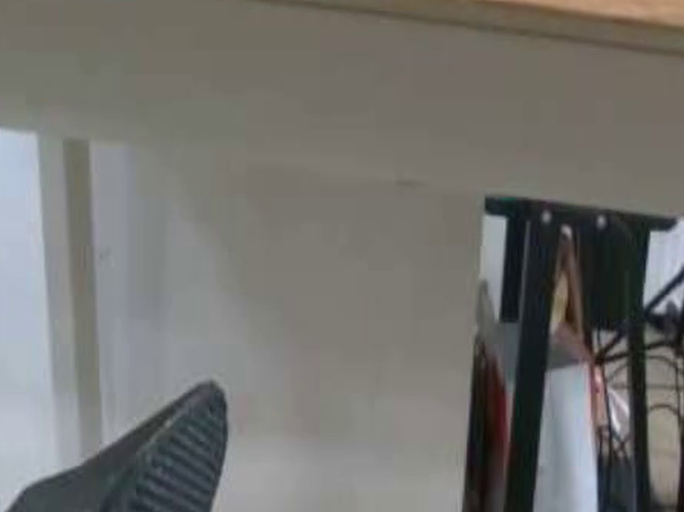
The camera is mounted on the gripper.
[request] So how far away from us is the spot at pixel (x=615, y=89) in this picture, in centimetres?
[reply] 23.1 centimetres.
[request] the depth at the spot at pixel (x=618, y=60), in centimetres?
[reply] 22.2 centimetres.
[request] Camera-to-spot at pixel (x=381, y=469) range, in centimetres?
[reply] 91.2 centimetres.
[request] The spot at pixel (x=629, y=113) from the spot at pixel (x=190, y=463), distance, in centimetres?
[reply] 18.2 centimetres.
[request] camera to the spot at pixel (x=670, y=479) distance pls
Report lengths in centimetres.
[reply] 152.3 centimetres.
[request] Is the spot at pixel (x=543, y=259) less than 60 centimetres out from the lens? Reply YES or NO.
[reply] NO.
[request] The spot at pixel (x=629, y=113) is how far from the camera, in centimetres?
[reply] 23.6 centimetres.
